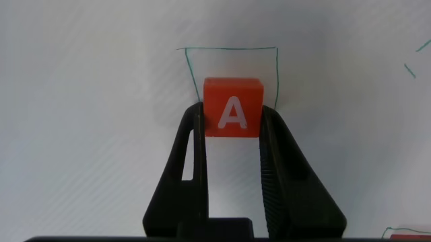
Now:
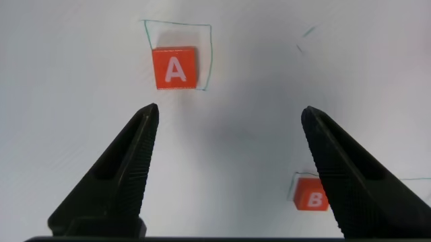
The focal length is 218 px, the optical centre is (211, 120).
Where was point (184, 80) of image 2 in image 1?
[244, 127]
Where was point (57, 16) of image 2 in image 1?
[74, 52]
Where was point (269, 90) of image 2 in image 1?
[357, 127]
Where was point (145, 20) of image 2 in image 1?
[186, 48]
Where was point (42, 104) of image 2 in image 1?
[63, 157]
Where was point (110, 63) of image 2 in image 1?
[142, 105]
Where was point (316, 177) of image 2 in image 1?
[418, 234]
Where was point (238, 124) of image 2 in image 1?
hidden
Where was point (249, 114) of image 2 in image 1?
[327, 159]
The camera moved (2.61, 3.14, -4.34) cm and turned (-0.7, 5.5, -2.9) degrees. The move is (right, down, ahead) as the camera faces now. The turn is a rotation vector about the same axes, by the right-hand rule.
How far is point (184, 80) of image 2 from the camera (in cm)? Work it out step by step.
Match in image 1: (244, 127)
Lens distortion: small
With the camera's turn undone = (244, 127) rotated by (0.7, -5.5, 2.9) degrees = (223, 125)
Shift in y = 125 - 80 = 45 px
Pixels from centre = 125 - 120 = 5 px
Depth = (focal length * move down - pixels from centre * move ahead) / shift = (218 * 3.14 - 5 * (-4.34)) / 45 = (684.52 - (-21.7)) / 45 = 706.22 / 45 = 15.7 cm
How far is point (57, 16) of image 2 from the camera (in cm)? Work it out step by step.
Match in image 1: (74, 52)
Lens distortion: small
With the camera's turn undone = (74, 52) rotated by (0.7, -5.5, 2.9) degrees = (46, 36)
Shift in y = 36 - 16 = 20 px
Pixels from centre = 36 - 120 = -84 px
Depth = (focal length * move down - pixels from centre * move ahead) / shift = (218 * 3.14 - (-84) * (-4.34)) / 20 = (684.52 - 364.56) / 20 = 319.96 / 20 = 16.0 cm
